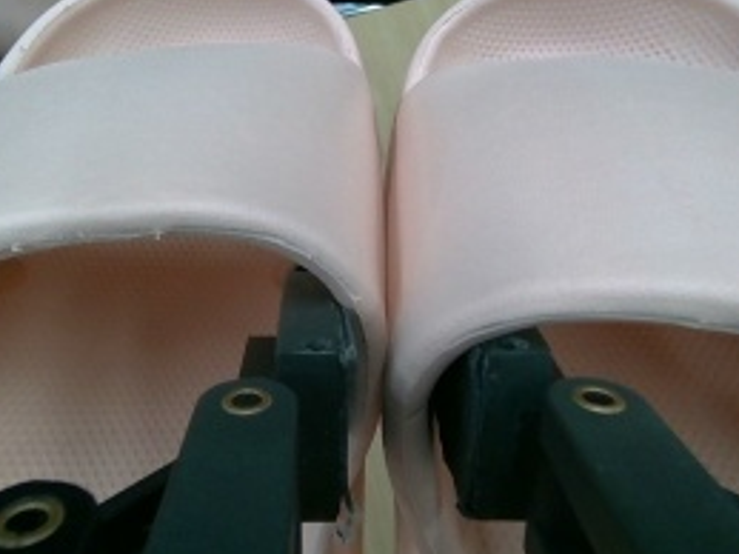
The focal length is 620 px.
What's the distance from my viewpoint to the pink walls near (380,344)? 9.5 cm
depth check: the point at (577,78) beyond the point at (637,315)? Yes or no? Yes
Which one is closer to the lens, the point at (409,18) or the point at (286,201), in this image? The point at (286,201)
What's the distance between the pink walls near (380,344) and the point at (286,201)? 2.6 cm
